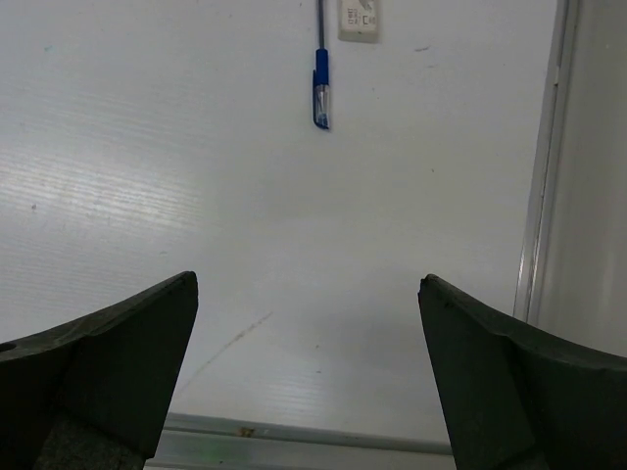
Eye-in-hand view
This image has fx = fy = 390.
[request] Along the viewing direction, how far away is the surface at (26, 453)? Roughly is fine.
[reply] 7 centimeters.
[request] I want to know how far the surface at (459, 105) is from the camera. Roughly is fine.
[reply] 34 centimeters.
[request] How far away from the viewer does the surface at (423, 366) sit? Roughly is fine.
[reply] 32 centimeters.
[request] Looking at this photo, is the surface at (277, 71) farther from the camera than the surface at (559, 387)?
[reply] Yep.
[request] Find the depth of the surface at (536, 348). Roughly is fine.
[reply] 8 centimeters.
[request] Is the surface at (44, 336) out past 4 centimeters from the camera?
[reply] Yep.
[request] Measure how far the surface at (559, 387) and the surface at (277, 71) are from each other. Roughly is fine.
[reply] 31 centimeters.
